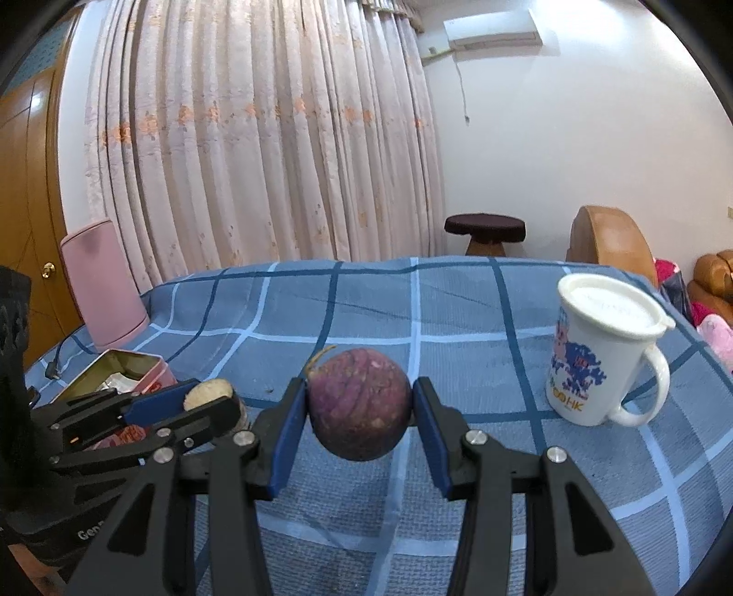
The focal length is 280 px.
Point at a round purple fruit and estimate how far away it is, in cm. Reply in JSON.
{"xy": [360, 396], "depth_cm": 10.0}
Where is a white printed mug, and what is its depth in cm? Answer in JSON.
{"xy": [594, 371], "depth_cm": 13.4}
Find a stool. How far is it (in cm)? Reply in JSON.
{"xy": [489, 230], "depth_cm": 171.0}
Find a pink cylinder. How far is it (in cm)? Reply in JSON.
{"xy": [126, 313], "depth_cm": 37.8}
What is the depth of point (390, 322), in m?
0.32
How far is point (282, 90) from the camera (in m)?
1.05
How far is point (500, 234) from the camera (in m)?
1.70
